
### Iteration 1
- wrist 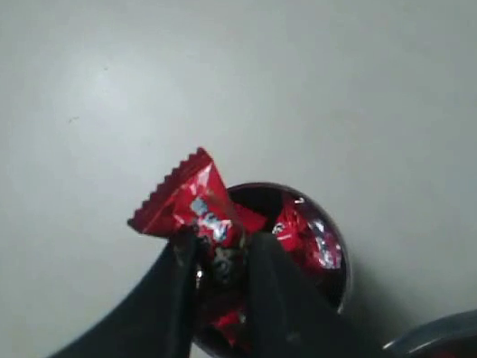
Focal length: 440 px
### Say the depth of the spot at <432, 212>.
234 mm

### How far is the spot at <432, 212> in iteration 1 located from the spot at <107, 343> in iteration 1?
203 mm

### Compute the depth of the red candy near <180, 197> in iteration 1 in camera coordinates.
119 mm


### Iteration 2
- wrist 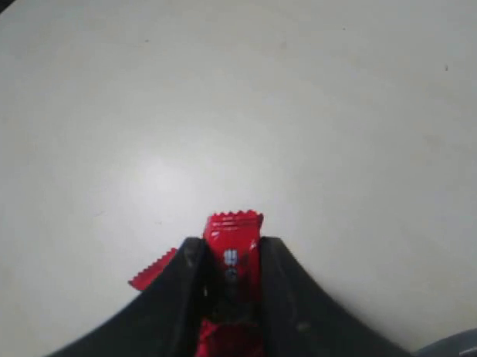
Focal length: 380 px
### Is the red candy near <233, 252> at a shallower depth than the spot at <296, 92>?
yep

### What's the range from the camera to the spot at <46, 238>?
308 mm

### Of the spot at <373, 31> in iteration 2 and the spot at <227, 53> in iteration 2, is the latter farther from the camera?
yep

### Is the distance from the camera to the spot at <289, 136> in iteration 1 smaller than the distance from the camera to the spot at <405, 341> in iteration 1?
nope

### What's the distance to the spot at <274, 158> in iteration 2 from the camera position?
267 mm

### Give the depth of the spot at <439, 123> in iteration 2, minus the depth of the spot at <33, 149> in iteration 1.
-49 mm

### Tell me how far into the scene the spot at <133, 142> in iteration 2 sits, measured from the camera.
320 mm

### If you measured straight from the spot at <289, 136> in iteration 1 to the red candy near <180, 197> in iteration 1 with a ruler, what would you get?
150 mm

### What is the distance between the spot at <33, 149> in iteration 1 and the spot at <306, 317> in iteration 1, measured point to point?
257 mm

